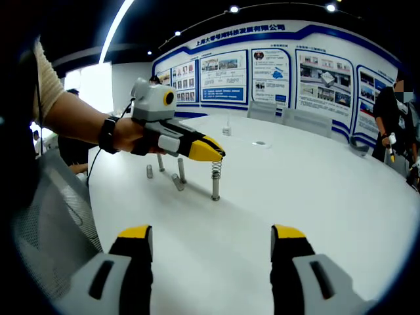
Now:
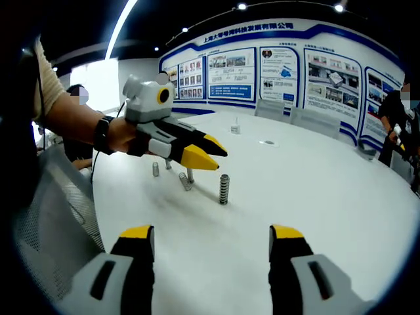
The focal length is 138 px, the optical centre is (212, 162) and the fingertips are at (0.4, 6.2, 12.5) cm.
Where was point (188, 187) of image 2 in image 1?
[180, 187]
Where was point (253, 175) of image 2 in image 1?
[246, 175]
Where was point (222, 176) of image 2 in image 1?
[215, 175]
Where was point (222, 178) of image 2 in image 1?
[215, 177]
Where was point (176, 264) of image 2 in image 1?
[173, 262]
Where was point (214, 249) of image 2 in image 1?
[210, 246]
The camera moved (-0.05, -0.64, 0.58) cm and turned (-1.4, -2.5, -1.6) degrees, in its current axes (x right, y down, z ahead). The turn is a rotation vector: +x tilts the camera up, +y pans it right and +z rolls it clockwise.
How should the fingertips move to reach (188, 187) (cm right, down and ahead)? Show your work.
Match in image 1: (180, 187)
Lens distortion: small
Corrected for the turn = (180, 187) rotated by (1.4, 2.5, 1.6) degrees = (186, 183)
Disparity in y = 183 − 187 = -4 px, too small to triangulate
Depth ≈ 27.7 cm
Right of the camera ≈ -4.9 cm
Down from the camera ≈ 5.2 cm
Offset = (right, down, depth) − fingertips = (-4.9, 5.2, 27.7) − (0.4, 6.2, 12.5) = (-5.3, -1.0, 15.2) cm
Between the fingers? no
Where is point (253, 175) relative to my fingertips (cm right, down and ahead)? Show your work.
Match in image 1: (246, 175)
Lens distortion: small
Corrected for the turn = (246, 175) rotated by (1.4, 2.5, 1.6) degrees = (252, 173)
Disparity in y = 173 − 175 = -2 px, too small to triangulate
Depth ≈ 31.9 cm
Right of the camera ≈ 9.9 cm
Down from the camera ≈ 3.2 cm
Offset = (right, down, depth) − fingertips = (9.9, 3.2, 31.9) − (0.4, 6.2, 12.5) = (9.5, -3.0, 19.4) cm
Between the fingers? no
